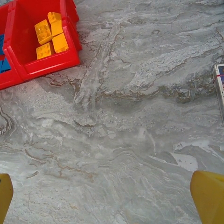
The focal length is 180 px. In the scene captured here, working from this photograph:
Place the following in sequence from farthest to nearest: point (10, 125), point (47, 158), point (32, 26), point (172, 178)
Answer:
point (32, 26)
point (10, 125)
point (47, 158)
point (172, 178)

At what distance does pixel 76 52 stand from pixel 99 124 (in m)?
0.135

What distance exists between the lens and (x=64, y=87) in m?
0.347

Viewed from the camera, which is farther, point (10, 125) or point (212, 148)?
point (10, 125)

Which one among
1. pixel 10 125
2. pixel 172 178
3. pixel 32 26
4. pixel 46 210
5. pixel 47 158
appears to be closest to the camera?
pixel 172 178

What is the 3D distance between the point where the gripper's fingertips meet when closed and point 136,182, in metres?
0.173

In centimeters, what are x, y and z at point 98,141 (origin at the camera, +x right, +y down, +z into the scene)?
(-2.2, 4.7, 28.7)

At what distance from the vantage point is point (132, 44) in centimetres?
34.5

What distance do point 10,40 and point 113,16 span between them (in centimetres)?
21.4

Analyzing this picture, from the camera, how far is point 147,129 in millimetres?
276

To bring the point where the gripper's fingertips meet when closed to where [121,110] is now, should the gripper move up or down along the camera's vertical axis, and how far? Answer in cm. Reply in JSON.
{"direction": "up", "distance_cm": 3.9}

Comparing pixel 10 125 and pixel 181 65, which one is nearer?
pixel 181 65

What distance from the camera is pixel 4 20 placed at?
15.71 inches

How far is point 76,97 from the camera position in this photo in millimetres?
331

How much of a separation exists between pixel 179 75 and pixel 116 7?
219 mm

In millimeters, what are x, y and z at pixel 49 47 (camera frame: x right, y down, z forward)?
(-131, -136, 370)

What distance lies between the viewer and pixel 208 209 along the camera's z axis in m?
0.083

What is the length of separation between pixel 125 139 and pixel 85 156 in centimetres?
6.8

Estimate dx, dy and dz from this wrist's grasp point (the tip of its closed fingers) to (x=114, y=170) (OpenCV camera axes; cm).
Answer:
(0.9, 4.9, 17.1)

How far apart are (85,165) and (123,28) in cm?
27.2

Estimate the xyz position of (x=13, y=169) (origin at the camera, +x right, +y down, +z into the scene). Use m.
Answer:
(-0.172, 0.101, 0.306)

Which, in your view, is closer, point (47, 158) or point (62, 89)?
point (47, 158)

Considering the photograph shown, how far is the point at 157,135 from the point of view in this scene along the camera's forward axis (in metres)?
0.268

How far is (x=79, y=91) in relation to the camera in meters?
0.335

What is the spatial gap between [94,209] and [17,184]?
0.142m

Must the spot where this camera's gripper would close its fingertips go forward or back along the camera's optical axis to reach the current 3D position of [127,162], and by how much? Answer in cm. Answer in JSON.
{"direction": "forward", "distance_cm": 17.1}

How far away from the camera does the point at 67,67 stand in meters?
0.338
